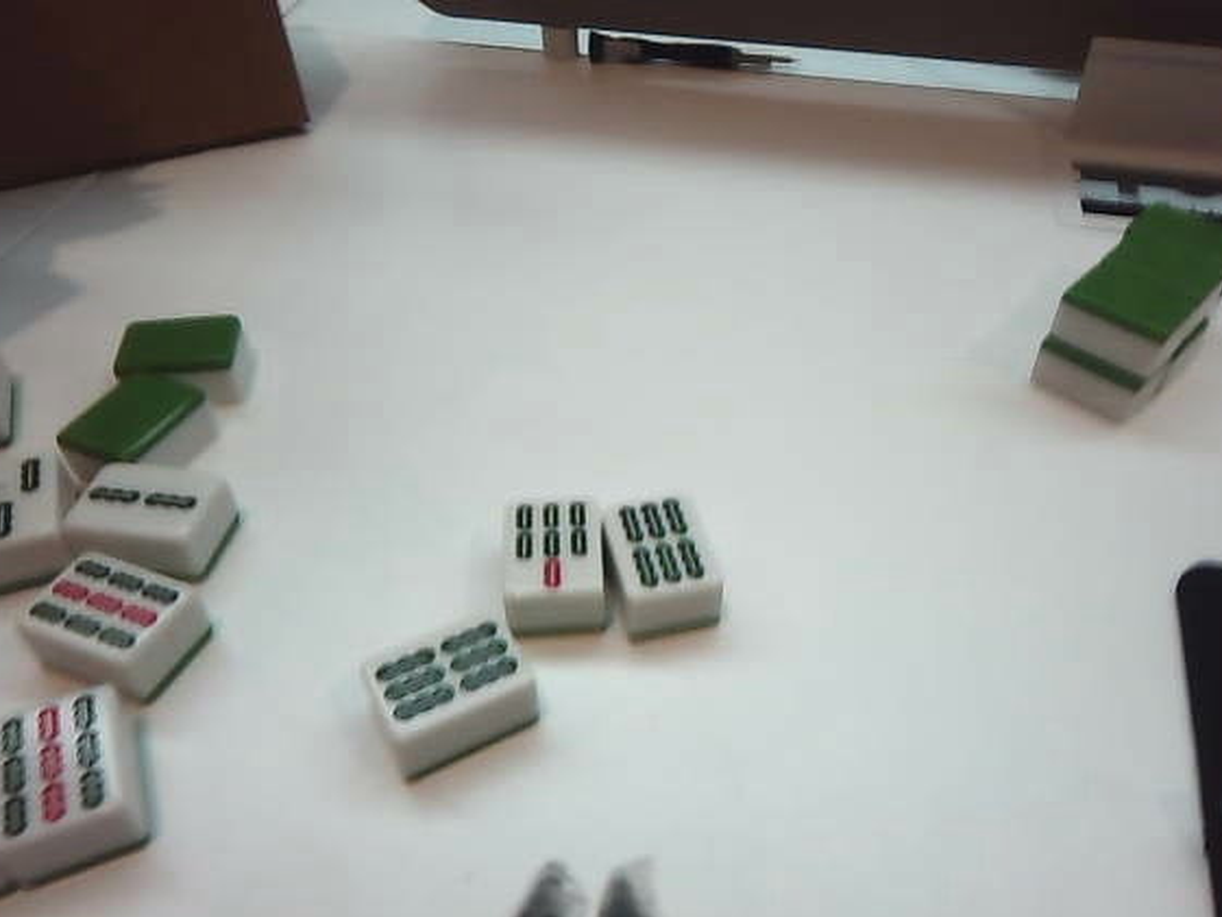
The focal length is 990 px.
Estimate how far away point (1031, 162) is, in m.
0.586
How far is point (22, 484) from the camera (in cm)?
36.0
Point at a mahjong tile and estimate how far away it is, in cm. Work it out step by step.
Pixel: (456, 687)
Edge pixels: (380, 723), (522, 658)
Apparent size = √((522 − 380)² + (723 − 658)²) = 156 px
Actual size ≈ 4.4 cm
Distance = focal length × actual size / apparent size = 990 × 4.4 / 156 = 27.9 cm
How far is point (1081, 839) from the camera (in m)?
0.285
